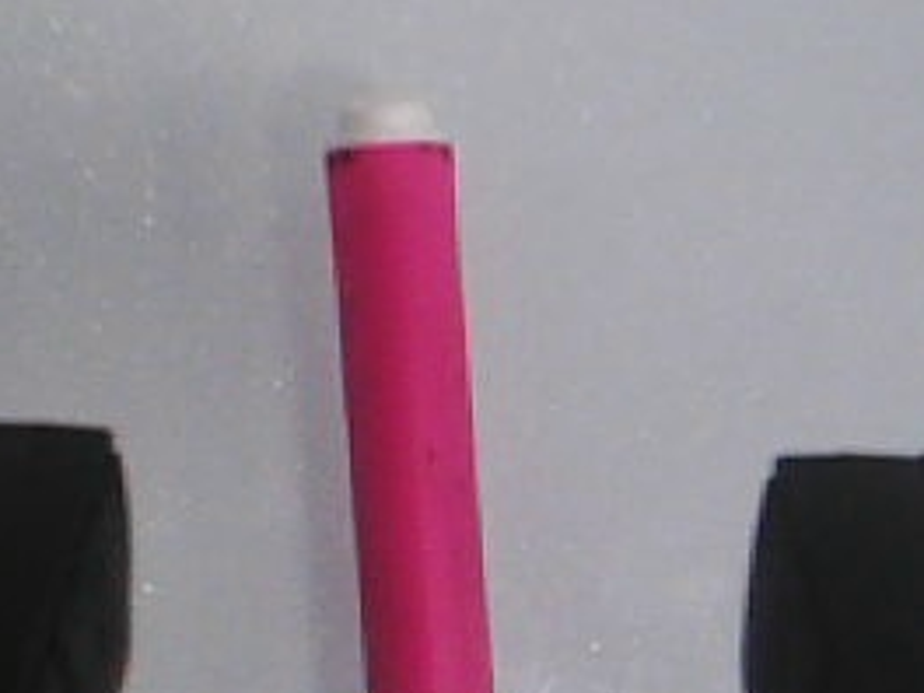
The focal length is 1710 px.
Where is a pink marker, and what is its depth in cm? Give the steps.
Position in the image: (390, 173)
Opposite edges: (363, 597), (485, 588)
Size in the image = sqrt((485 - 363)**2 + (597 - 588)**2) = 122 px
Actual size ~ 1.4 cm
Depth = focal length * actual size / size in the image = 1710 * 1.4 / 122 = 19.6 cm
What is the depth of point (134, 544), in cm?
21.0
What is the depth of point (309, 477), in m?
0.21
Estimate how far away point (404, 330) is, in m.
0.20
